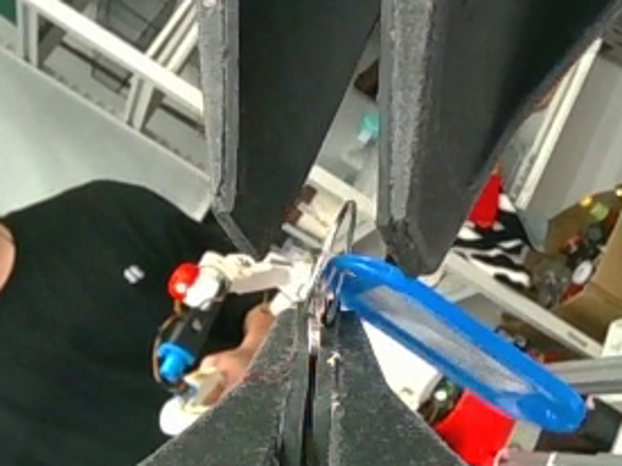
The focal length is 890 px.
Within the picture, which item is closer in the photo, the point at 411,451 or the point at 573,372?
the point at 411,451

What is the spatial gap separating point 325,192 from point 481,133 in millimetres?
2003

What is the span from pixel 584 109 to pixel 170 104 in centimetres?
130.8

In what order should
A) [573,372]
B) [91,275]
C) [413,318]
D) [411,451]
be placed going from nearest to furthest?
[411,451] → [413,318] → [573,372] → [91,275]

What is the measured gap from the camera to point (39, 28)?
83.75 inches

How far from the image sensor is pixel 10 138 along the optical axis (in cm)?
244.4

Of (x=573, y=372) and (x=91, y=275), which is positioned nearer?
(x=573, y=372)

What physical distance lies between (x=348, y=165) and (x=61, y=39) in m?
0.82

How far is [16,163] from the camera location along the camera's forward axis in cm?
244.2

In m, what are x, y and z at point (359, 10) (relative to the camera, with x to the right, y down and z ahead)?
(0.009, -0.040, 0.157)

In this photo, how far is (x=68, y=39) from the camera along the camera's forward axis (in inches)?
91.19

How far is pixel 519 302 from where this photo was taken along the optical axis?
6.887ft

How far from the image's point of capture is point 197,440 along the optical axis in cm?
9.0

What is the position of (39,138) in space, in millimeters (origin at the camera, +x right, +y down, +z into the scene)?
(-740, -260, 2454)

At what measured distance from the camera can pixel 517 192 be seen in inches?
85.72

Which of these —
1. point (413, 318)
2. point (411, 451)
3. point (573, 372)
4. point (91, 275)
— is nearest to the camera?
point (411, 451)

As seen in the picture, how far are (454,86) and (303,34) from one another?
3.5 cm

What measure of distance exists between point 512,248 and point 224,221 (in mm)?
2046

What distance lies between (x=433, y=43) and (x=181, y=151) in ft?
7.75

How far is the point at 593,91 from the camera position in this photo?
2785mm

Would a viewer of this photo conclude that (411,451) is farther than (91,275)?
No

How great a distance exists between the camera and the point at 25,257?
1070 mm

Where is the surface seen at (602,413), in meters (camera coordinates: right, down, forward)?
(0.314, 0.193, 0.938)
